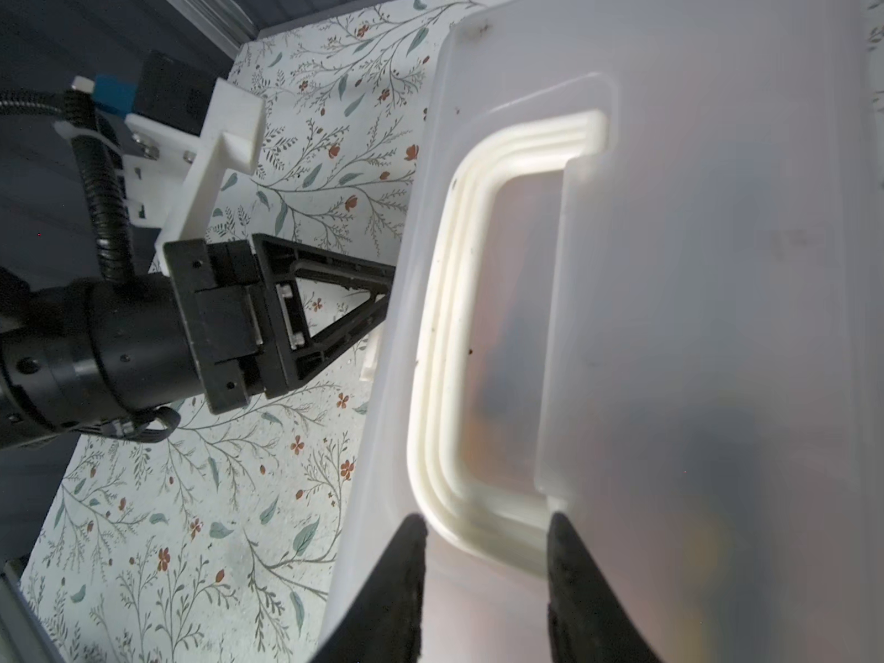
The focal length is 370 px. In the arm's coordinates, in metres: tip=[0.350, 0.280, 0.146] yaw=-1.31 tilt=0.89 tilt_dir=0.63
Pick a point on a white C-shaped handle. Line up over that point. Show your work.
White C-shaped handle: at (493, 521)
Spot straight below the gripper: (517, 521)
Gap right in the image ≈ -0.008 m
Gap up in the image ≈ 0.000 m
Image right, in the arm's axes = (cos(yaw), sin(yaw)) = (cos(-1.31), sin(-1.31)) = (0.258, -0.966)
Image up, in the arm's axes = (-sin(yaw), cos(yaw)) = (0.966, 0.258)
Move = gap right * image right + gap up * image up = -0.008 * (0.258, -0.966) + 0.000 * (0.966, 0.258) = (-0.002, 0.008) m
Goal = tip + move = (0.350, 0.280) + (-0.002, 0.008) = (0.348, 0.288) m
Distance to move = sqrt((-0.002)^2 + 0.008^2) = 0.008 m
Lined up to begin with (within 0.02 m)? 0.008 < 0.02, so yes
